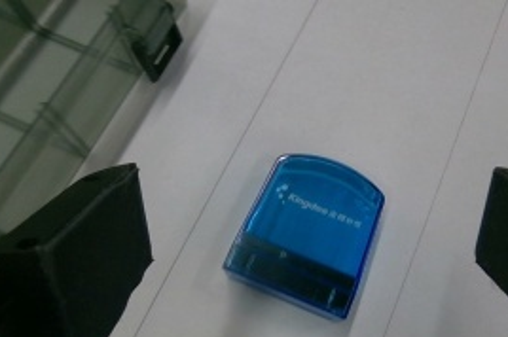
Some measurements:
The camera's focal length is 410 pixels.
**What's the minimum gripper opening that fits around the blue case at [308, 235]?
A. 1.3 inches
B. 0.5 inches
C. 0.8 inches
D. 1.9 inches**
D

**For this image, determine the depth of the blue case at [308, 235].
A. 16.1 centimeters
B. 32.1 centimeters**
A

